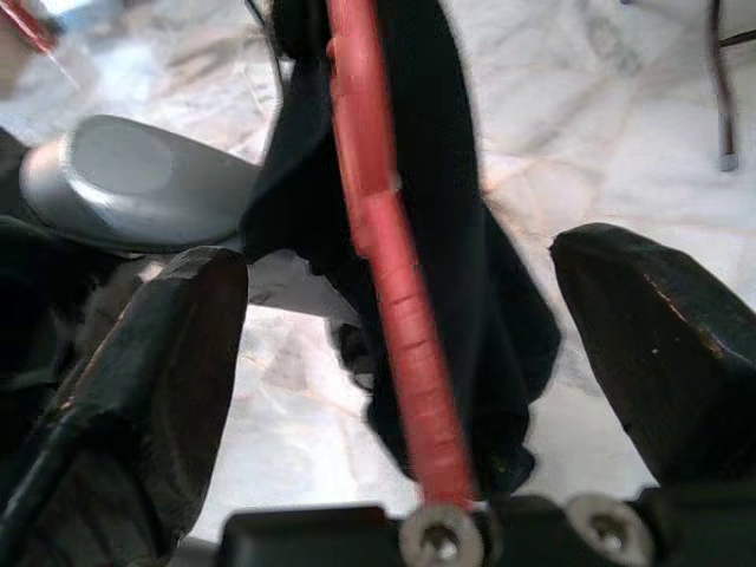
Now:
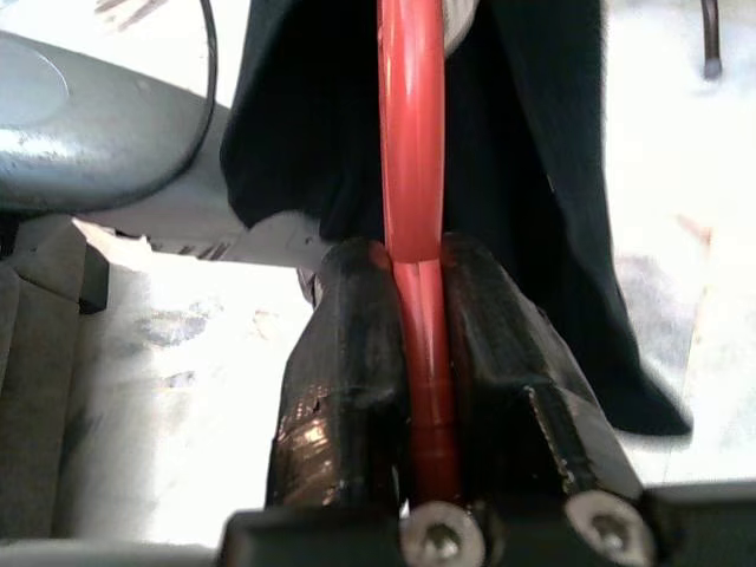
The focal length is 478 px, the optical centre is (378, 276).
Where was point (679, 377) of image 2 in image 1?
hidden
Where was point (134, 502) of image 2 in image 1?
hidden
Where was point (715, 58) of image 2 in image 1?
[730, 153]
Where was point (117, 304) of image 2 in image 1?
hidden
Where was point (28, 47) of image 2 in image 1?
[149, 134]
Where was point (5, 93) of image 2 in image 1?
[130, 169]
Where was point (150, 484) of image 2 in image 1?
hidden
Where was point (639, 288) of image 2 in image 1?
hidden
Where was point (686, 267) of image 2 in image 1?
hidden
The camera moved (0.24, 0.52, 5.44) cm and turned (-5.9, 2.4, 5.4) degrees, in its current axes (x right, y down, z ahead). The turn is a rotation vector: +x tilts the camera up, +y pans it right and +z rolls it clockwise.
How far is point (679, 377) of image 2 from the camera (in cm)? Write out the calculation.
Match in image 1: hidden, so can't triangulate
Depth ≈ 70.2 cm
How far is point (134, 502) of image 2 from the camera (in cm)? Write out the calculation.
Match in image 1: hidden, so can't triangulate
Depth ≈ 84.6 cm
